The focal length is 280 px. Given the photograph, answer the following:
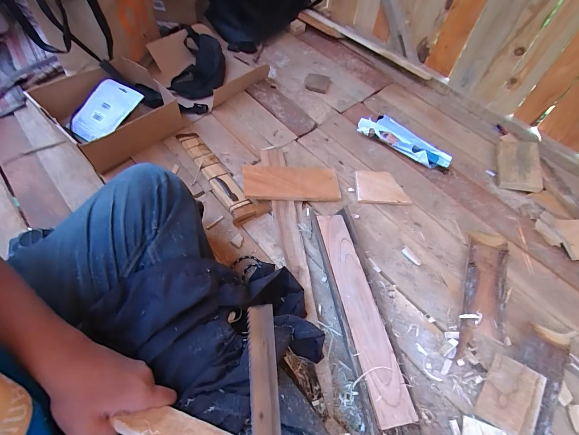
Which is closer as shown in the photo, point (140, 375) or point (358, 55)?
point (140, 375)

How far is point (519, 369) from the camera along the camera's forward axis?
1.624ft

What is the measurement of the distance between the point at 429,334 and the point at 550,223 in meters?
0.46

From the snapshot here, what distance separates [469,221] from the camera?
67.9cm

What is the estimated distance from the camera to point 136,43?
926mm

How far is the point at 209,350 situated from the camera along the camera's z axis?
35.2 cm

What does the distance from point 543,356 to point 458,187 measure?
41.3 cm

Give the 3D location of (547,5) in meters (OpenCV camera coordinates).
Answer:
(0.653, -0.538, 0.698)

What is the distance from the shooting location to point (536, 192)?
730 mm

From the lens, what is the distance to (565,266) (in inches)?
25.21

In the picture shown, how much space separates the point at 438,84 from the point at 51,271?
3.713 feet

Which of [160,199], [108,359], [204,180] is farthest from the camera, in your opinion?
[204,180]

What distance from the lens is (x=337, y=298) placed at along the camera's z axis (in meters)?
0.52

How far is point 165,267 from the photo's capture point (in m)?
0.38

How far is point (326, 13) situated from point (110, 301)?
1266 mm

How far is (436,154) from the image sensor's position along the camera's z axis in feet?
2.43

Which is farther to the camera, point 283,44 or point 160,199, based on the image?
point 283,44

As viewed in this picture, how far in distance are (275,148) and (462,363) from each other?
2.107 feet

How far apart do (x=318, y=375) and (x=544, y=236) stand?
0.65 m

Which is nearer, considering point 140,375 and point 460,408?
point 140,375

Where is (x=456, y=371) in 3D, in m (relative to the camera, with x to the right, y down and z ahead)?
(0.309, 0.284, 0.509)

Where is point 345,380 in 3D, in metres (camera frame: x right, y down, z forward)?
(0.100, 0.291, 0.491)

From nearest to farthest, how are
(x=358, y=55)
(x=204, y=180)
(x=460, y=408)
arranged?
(x=460, y=408) → (x=204, y=180) → (x=358, y=55)
